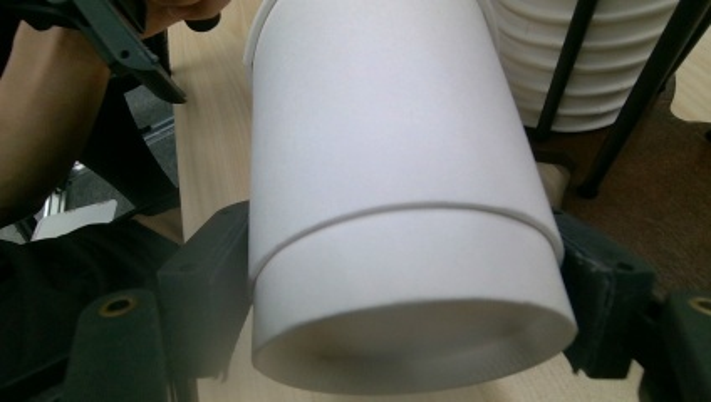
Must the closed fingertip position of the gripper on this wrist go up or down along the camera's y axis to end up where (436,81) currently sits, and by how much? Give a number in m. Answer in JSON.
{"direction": "up", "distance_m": 0.027}

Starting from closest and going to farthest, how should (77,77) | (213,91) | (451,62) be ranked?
(451,62), (77,77), (213,91)

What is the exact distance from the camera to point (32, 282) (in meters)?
0.26

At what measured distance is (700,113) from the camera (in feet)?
0.62

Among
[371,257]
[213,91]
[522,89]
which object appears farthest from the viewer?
[213,91]

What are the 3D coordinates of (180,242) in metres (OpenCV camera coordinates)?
(-0.155, 0.037, 0.322)

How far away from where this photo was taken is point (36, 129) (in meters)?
0.25

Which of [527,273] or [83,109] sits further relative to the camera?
[83,109]

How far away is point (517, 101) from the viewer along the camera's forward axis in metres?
0.19

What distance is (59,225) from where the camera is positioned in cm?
89.5

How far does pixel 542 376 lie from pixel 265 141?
15.3 centimetres

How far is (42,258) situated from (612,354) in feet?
1.21

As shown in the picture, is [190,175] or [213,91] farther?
[213,91]

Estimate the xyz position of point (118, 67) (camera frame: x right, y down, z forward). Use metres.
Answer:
(-0.083, -0.047, 0.127)

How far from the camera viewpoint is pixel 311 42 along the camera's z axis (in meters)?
0.07

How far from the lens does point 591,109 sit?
0.570 feet

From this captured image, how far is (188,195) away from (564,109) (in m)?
0.23

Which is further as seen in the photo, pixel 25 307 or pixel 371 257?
pixel 25 307

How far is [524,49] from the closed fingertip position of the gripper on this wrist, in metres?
0.11

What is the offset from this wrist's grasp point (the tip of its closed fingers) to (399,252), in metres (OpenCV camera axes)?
(-0.003, 0.000, -0.066)

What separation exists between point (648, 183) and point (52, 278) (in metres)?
0.38

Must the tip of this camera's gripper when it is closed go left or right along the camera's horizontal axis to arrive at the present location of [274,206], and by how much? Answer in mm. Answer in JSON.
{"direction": "left", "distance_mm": 22}

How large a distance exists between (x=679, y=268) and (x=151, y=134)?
4.440 feet

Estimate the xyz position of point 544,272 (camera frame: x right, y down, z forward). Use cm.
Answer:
(2.9, 1.1, 5.6)

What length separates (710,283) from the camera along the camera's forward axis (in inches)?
5.65

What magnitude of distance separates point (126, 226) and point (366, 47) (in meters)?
0.35

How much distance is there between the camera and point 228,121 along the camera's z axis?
0.28m
